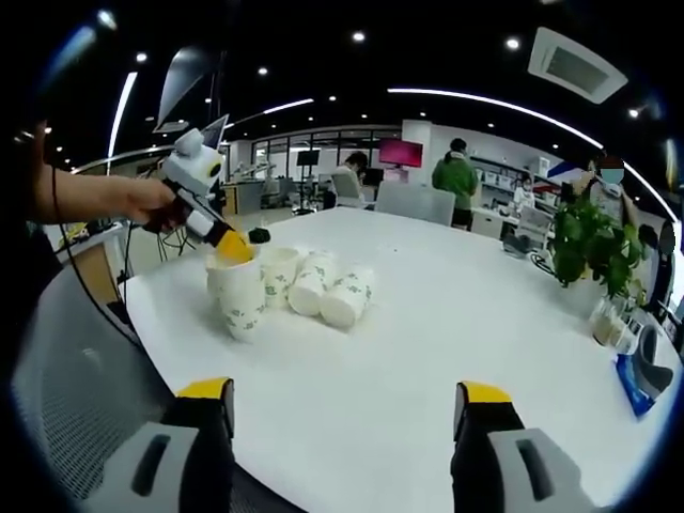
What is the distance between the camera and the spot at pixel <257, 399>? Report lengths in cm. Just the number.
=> 19.5
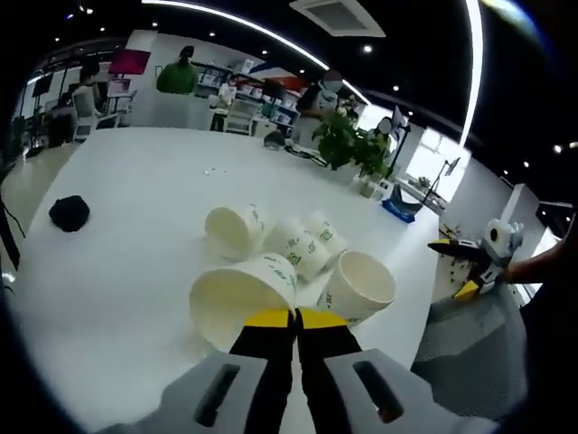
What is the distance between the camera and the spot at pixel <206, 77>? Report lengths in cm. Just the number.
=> 352.3
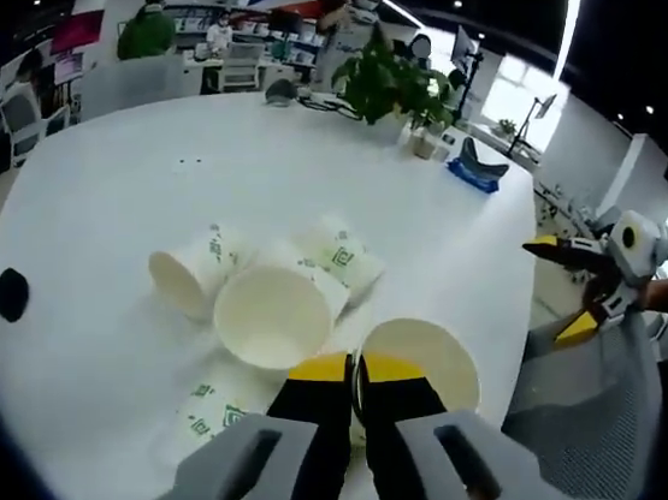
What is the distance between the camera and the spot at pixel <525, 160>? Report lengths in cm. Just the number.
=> 229.5
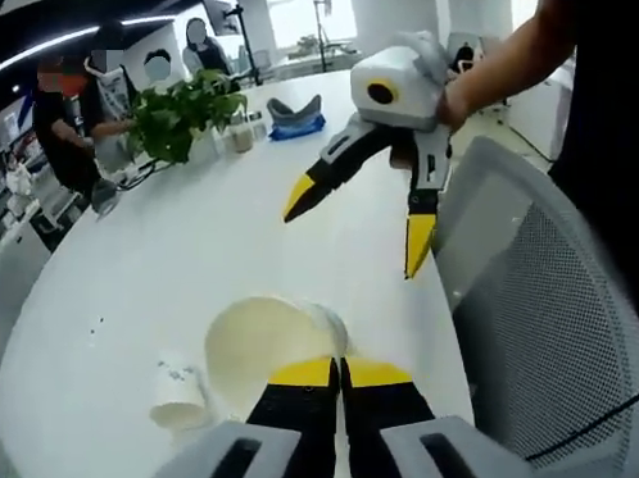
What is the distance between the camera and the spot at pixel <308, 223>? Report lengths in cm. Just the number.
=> 46.9
